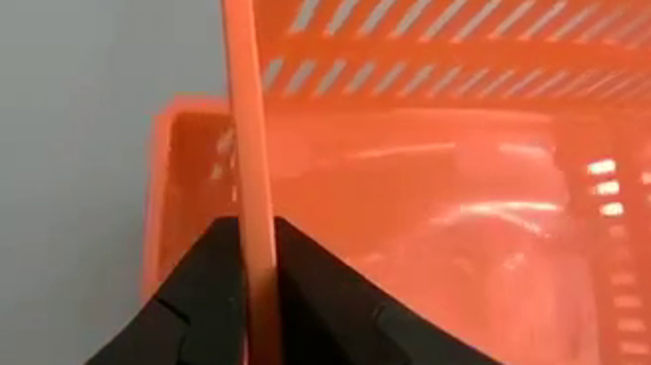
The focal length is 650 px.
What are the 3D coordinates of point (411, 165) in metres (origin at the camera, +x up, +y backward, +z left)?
(0.004, -0.170, -0.021)

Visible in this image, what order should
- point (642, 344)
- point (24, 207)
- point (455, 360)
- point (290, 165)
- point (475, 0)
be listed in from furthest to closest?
point (24, 207) → point (642, 344) → point (290, 165) → point (475, 0) → point (455, 360)

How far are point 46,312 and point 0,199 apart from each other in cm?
4.3

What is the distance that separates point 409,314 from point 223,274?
2.3cm

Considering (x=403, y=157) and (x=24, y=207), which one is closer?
(x=403, y=157)

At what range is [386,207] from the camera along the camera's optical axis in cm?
16.6

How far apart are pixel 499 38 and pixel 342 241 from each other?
2.25 inches

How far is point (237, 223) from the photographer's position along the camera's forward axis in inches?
3.99

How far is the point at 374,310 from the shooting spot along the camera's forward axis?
76 millimetres

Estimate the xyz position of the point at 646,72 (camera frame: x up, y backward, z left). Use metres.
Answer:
(0.027, -0.171, -0.075)

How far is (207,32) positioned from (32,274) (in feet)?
0.358

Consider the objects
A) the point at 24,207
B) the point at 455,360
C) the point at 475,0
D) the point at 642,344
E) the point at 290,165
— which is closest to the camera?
the point at 455,360

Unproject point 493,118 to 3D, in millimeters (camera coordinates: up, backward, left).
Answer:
(17, -178, -42)

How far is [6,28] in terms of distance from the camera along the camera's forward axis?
22.6cm

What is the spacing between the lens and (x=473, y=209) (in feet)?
0.573

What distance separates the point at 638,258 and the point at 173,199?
0.123m

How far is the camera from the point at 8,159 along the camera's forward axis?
0.217 metres

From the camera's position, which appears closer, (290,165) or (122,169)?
(290,165)

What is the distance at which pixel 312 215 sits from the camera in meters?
0.158

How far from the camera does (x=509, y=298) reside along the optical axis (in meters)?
0.175

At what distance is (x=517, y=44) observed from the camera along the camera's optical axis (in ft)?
0.490

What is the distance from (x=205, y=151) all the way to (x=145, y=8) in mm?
98

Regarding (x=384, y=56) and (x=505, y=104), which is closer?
(x=384, y=56)
